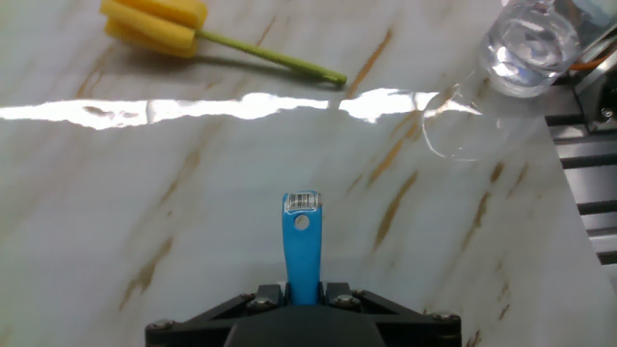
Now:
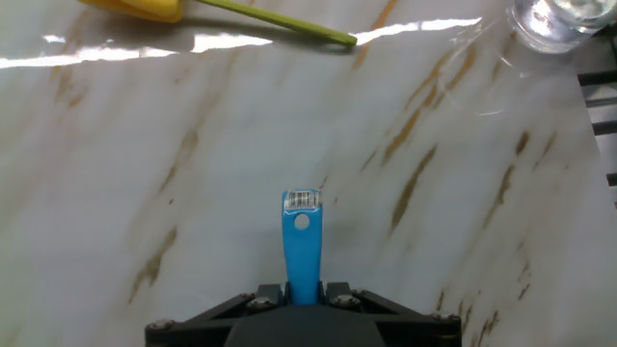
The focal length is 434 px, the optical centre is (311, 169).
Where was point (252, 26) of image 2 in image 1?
[256, 66]
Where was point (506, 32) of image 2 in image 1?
[480, 78]
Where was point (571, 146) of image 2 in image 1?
[542, 177]
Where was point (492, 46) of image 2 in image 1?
[467, 90]
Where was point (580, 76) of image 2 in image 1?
[547, 118]
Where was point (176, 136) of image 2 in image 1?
[180, 155]
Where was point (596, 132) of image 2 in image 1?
[564, 166]
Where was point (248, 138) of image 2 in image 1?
[245, 159]
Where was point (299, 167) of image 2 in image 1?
[291, 186]
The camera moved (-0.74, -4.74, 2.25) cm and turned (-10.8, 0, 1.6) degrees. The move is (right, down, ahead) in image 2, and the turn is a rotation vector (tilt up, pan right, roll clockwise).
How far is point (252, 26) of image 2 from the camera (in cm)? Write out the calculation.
Same point in image 1: (256, 66)
Lens distortion: small
Without the rotation = (256, 66) rotated by (10.8, 0, -1.6) degrees = (248, -24)
Parallax in y = -24 - 26 = -50 px
Pixels from centre = -24 - 169 = -193 px
Depth = (focal length * move down - pixels from centre * move ahead) / parallax = (434 * (-4.74) - (-193) * 2.25) / (-50) = (-2057.16 - (-434.25)) / (-50) = -1622.91 / (-50) = 32.5 cm
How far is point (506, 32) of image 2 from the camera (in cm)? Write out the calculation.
Same point in image 1: (480, 78)
Lens distortion: small
Without the rotation = (480, 78) rotated by (10.8, 0, -1.6) degrees = (486, -17)
Parallax in y = -17 - 32 = -49 px
Pixels from centre = -17 - 169 = -186 px
Depth = (focal length * move down - pixels from centre * move ahead) / parallax = (434 * (-4.74) - (-186) * 2.25) / (-49) = (-2057.16 - (-418.5)) / (-49) = -1638.66 / (-49) = 33.4 cm
